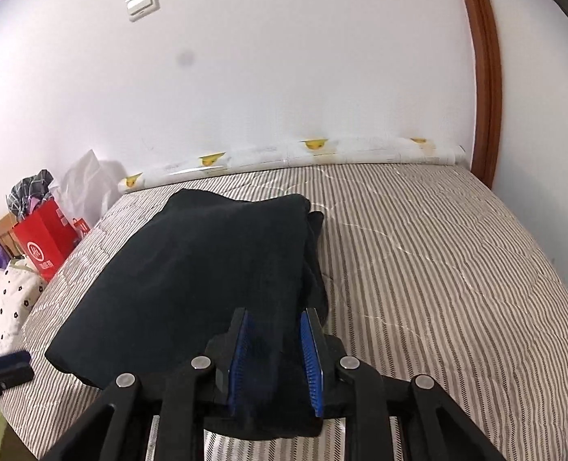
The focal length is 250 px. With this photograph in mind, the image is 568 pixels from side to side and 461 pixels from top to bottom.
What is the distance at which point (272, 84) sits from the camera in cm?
50.3

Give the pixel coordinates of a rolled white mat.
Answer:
(310, 154)

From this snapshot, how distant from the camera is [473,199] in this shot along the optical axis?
36.7cm

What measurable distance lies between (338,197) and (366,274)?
18.5 cm

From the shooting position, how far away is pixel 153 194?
21.91 inches

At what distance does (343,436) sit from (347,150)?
51.5cm

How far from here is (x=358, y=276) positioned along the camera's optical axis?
0.269 metres

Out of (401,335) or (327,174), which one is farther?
(327,174)

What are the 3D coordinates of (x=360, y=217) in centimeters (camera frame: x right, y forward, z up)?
(11.3, 36.3, 2.0)

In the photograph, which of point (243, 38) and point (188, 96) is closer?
point (243, 38)

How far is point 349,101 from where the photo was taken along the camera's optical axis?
1.679ft

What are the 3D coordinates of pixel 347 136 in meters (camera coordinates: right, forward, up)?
(0.151, 0.554, 0.224)

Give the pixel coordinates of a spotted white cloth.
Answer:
(1,300)

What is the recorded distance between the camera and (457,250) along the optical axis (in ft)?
0.898

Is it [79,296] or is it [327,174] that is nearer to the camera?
[79,296]

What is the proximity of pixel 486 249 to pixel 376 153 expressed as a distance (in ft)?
1.061

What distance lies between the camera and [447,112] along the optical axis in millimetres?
484

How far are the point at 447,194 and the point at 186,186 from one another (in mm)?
560

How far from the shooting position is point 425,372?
16.2 cm
